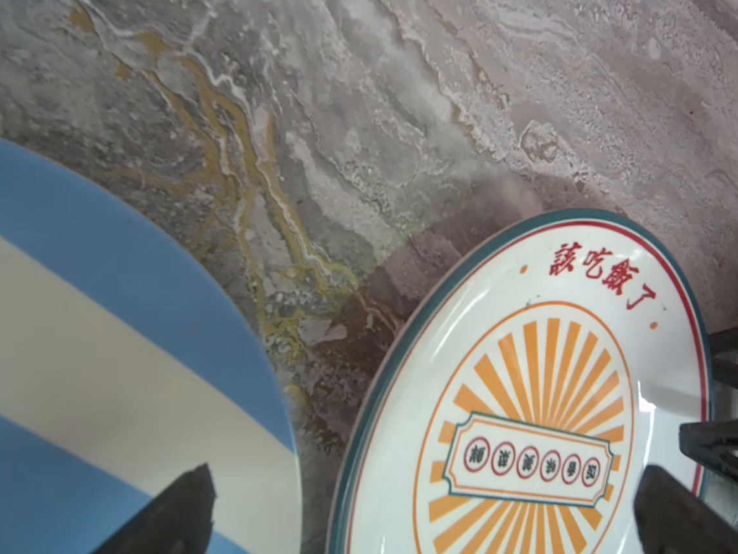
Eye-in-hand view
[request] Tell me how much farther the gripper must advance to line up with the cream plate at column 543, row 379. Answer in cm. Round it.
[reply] 8
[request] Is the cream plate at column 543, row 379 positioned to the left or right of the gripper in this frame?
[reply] right
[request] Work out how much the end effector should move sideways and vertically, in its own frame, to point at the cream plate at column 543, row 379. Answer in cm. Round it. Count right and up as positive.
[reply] 5, -4
